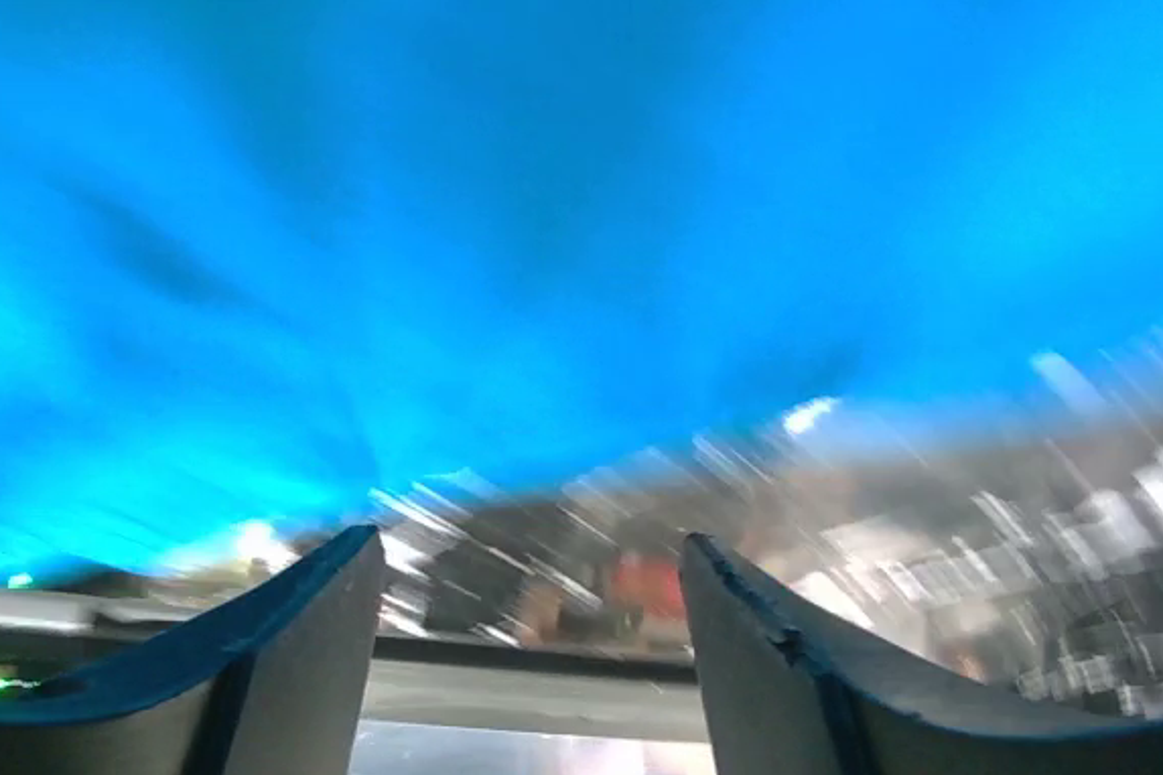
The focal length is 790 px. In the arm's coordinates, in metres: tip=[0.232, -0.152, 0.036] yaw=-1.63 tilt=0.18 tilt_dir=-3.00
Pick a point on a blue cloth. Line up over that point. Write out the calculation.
Blue cloth: at (283, 232)
Where the gripper would land: (528, 444)
Error right in the picture ≈ -0.033 m
Error up in the picture ≈ 0.060 m
Picture right, in the arm's axes = (cos(yaw), sin(yaw)) = (cos(-1.63), sin(-1.63)) = (-0.059, -0.998)
Picture up, in the arm's axes = (-sin(yaw), cos(yaw)) = (0.998, -0.059)
Move = error right * picture right + error up * picture up = -0.033 * (-0.059, -0.998) + 0.060 * (0.998, -0.059) = (0.062, 0.029) m
Goal = tip + move = (0.232, -0.152) + (0.062, 0.029) = (0.294, -0.123) m
Length of the move = sqrt(0.062^2 + 0.029^2) = 0.068 m
Lined up before moving (within 0.02 m)? 0.068 >= 0.02, so no
